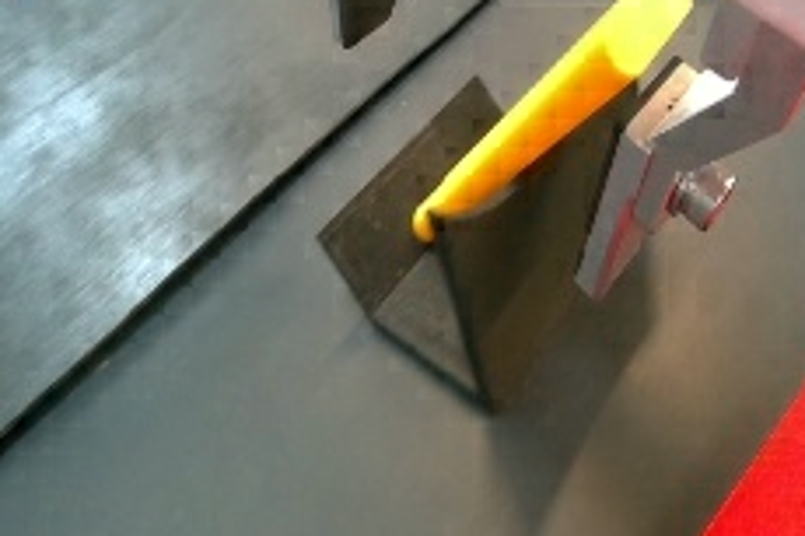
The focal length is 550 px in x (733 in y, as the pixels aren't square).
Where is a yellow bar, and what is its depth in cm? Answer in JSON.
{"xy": [628, 36], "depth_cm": 15.0}
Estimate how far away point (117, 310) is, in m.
0.330
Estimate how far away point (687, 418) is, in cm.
18.9
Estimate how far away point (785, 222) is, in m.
0.228
